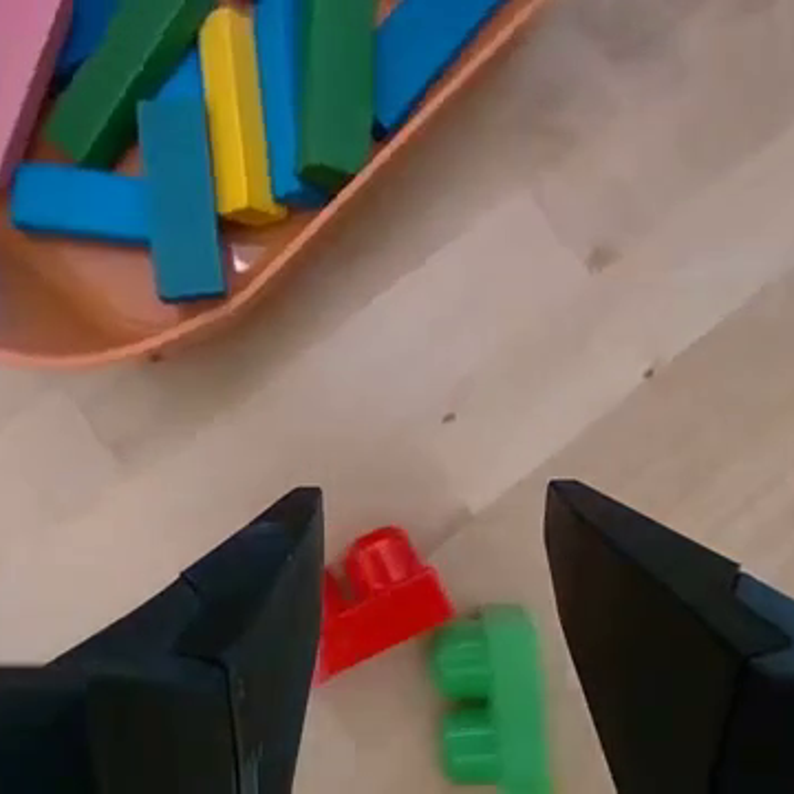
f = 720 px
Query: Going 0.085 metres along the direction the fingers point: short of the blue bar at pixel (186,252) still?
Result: yes
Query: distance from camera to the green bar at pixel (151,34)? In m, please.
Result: about 0.252 metres
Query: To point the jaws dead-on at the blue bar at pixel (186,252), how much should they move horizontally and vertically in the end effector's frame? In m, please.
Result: 0.072 metres left, 0.020 metres up
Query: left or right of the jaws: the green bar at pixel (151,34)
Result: left
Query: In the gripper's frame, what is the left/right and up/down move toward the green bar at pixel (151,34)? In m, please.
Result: 0.085 metres left, 0.093 metres up
